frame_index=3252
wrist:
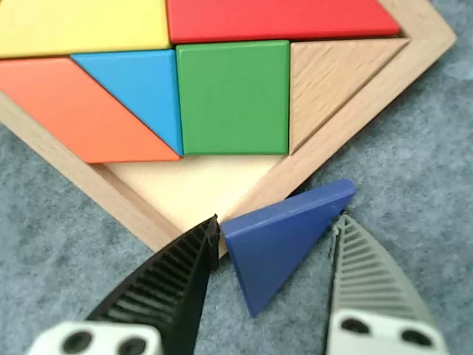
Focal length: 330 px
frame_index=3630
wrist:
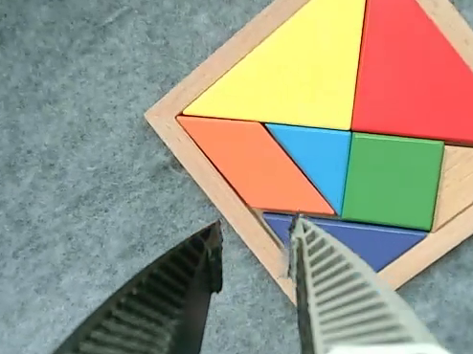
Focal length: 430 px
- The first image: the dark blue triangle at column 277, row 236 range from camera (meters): 0.114
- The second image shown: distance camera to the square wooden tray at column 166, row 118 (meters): 0.180
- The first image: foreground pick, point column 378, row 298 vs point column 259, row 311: point column 378, row 298
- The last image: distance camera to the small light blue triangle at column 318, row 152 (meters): 0.171
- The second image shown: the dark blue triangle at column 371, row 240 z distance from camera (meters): 0.172
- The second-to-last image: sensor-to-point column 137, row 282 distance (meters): 0.092
